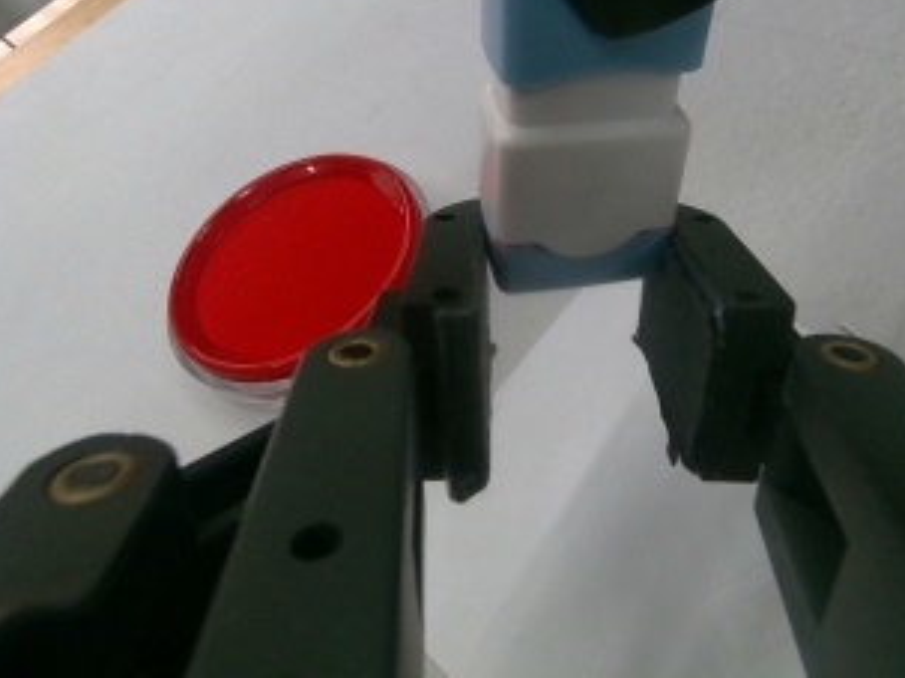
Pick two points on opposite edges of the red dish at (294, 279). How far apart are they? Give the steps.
True span ≈ 7.5 cm
Opposite edges: (184, 355), (398, 173)
Span in pixels = √((398 − 184)² + (355 − 173)²) = 281 px
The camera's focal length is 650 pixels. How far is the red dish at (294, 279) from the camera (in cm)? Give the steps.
Depth = focal length × true span / span in pixels = 650 × 7.5 / 281 = 17.3 cm
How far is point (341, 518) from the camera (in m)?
0.054
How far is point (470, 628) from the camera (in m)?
0.130
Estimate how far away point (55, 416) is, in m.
0.189
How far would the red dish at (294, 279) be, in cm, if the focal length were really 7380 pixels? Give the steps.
Depth = focal length × true span / span in pixels = 7380 × 7.5 / 281 = 197.0 cm
